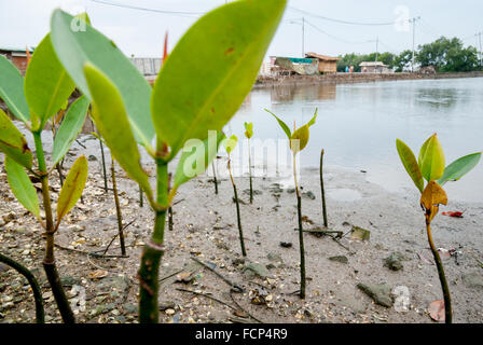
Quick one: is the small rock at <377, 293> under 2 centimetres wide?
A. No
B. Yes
A.
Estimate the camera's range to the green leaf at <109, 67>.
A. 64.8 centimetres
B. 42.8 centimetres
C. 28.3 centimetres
C.
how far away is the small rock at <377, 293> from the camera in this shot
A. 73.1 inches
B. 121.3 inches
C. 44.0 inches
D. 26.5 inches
D.
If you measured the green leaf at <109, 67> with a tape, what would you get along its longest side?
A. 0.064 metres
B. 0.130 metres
B.
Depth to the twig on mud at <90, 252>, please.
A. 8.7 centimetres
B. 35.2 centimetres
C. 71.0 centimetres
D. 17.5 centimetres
C.
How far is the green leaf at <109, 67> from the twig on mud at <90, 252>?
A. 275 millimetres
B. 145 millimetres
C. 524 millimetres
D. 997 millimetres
C.
